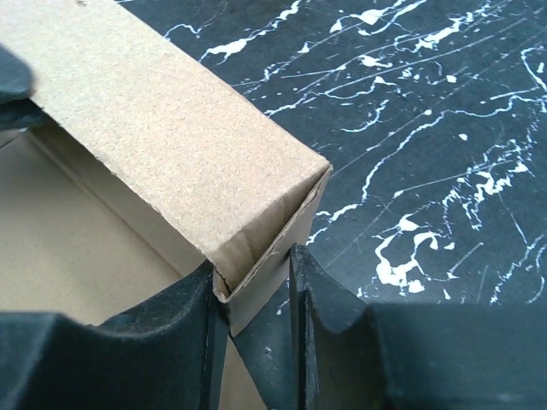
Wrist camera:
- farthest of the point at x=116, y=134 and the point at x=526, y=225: the point at x=526, y=225
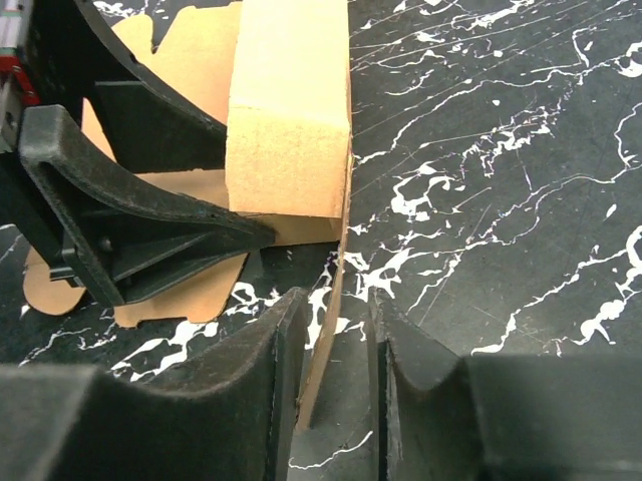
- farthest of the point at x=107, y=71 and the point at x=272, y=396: the point at x=107, y=71
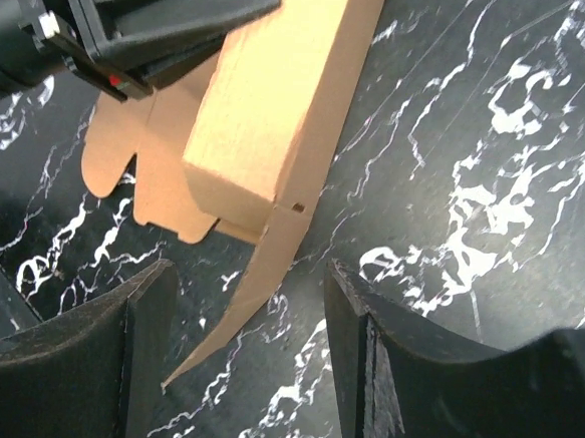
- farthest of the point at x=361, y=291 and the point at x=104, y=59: the point at x=104, y=59
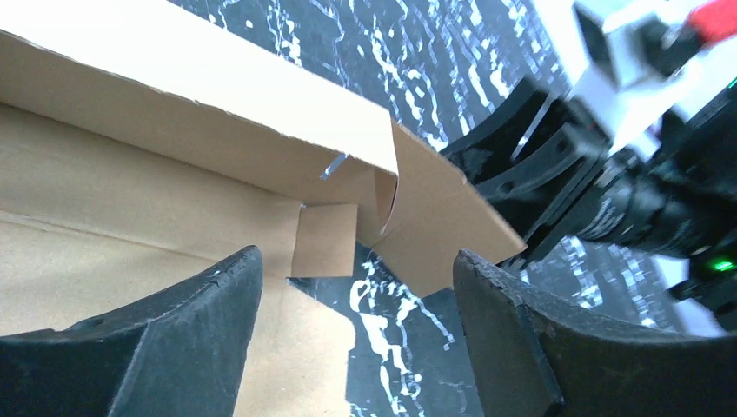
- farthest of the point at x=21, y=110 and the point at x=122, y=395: the point at x=21, y=110
